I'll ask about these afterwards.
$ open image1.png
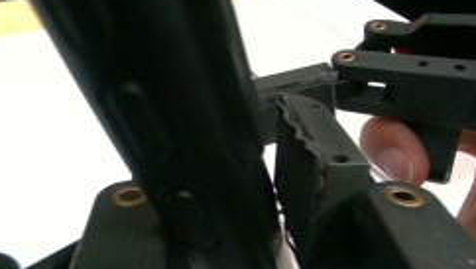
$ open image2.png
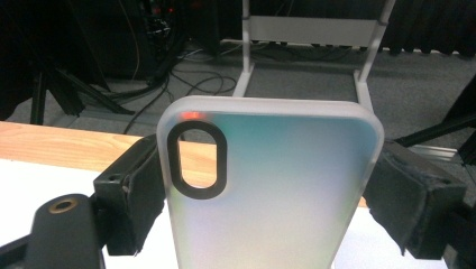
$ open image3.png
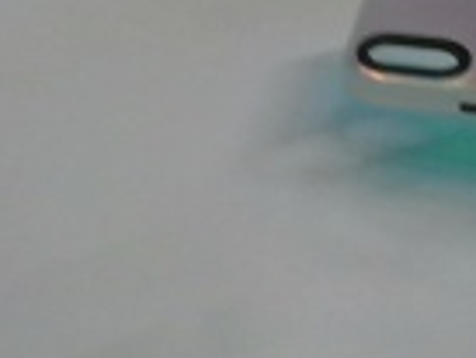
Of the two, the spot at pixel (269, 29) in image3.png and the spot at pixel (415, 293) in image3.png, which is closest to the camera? the spot at pixel (415, 293) in image3.png
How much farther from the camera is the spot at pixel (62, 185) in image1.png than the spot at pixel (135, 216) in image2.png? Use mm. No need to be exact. 201 mm
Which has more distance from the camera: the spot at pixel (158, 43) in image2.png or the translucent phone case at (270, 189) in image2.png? the spot at pixel (158, 43) in image2.png
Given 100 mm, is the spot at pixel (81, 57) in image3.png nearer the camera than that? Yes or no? no
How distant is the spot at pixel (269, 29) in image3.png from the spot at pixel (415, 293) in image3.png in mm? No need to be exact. 136 mm
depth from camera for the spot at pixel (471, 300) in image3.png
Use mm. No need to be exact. 209 mm
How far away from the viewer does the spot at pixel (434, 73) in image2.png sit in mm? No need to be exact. 1641 mm
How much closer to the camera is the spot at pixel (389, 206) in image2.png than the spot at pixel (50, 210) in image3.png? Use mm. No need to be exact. 152 mm
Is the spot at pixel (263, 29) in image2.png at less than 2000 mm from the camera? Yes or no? yes
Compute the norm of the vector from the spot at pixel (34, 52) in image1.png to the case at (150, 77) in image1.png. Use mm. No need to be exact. 361 mm
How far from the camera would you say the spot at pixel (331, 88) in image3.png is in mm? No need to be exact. 277 mm
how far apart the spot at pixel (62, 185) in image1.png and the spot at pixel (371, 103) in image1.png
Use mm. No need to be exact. 207 mm
